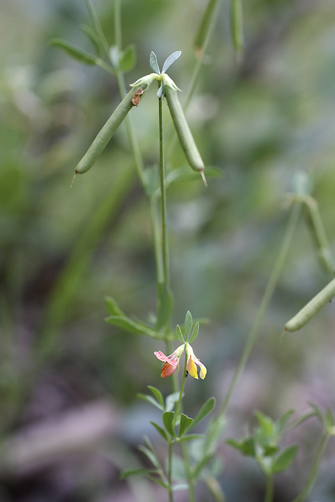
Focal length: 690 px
What gripper opening do I need for the green seed pod located at column 182, row 129 (centimetres)? -> about 0.3 cm
how long is the green seed pod located at column 182, row 129
Report lengths in centimetres. -> about 2.2 cm
What's the span of the green plant stem located at column 264, row 304 along its longest direction (centimetres)? -> about 6.4 cm
